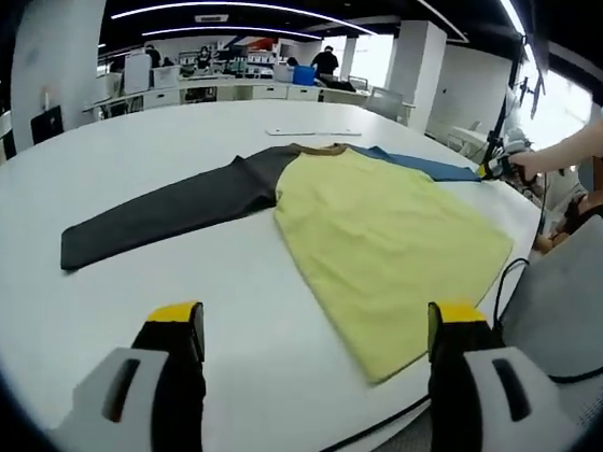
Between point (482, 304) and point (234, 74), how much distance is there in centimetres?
600.8

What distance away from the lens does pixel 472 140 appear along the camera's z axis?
65.47 inches

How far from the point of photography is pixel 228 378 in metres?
0.125

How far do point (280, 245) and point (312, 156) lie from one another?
0.822 ft

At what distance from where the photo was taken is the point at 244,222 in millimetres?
257

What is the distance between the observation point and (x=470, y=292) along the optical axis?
0.645 ft

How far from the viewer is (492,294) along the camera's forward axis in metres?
0.192

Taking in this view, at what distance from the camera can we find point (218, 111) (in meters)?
0.718

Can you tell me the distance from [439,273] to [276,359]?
193mm

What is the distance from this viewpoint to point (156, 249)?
20.4 cm

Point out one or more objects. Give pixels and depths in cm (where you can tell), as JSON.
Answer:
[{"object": "grey padded seat", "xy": [571, 301]}, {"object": "garment", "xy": [378, 226], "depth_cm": 27.5}, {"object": "big white table", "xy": [120, 161], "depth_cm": 35.0}, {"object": "thin pale strip", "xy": [313, 133], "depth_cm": 57.2}]

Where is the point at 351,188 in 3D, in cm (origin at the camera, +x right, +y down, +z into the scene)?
(7.7, -5.7, 34.0)

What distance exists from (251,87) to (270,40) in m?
5.198

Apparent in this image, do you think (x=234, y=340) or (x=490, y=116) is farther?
(x=490, y=116)

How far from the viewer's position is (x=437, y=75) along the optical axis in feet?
10.729

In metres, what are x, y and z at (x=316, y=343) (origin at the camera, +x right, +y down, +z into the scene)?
(0.010, 0.089, 0.155)

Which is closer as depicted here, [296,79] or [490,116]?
[296,79]

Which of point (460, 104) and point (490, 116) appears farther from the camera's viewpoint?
point (460, 104)
